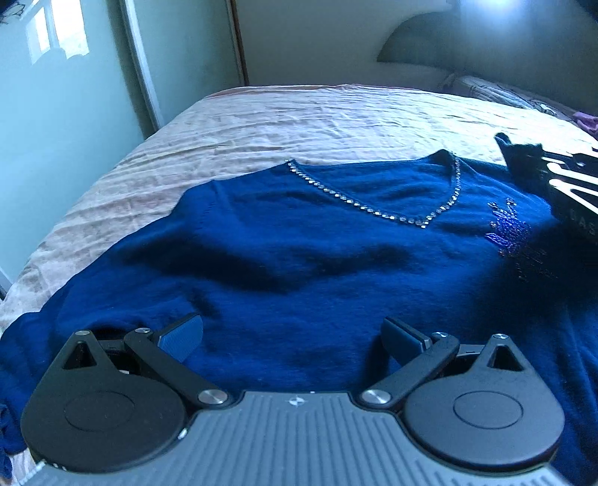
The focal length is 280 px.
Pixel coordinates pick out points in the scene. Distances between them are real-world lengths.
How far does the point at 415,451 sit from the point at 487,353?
0.177 feet

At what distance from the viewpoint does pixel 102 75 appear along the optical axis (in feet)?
1.80

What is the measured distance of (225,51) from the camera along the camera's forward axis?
1.13 metres

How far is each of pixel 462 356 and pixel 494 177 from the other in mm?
279

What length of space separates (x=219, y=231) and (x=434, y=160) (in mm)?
255

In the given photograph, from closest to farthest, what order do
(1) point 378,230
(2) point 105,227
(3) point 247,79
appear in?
(1) point 378,230, (2) point 105,227, (3) point 247,79

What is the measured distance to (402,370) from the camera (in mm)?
73

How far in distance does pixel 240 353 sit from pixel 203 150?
311 millimetres

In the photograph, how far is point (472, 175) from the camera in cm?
26.6

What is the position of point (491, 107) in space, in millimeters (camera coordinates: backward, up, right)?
(-488, 347, 483)

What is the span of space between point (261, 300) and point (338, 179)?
15.6 cm

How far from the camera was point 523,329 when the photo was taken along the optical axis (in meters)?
0.13

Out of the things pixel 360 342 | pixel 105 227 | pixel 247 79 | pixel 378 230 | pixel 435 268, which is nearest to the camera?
pixel 360 342

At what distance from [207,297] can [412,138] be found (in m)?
0.34

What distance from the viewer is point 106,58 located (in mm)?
536

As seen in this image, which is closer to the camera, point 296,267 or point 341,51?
point 296,267

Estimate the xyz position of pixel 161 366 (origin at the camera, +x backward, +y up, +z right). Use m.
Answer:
(-0.071, -0.035, -0.040)

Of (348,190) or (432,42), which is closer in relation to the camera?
(348,190)

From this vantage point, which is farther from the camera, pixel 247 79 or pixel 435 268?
pixel 247 79

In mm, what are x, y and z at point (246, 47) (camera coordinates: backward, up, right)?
(-1232, 1124, -266)

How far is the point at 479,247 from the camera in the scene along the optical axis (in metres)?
0.19

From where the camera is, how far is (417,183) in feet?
0.84

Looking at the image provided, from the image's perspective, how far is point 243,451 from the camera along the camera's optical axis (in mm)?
43
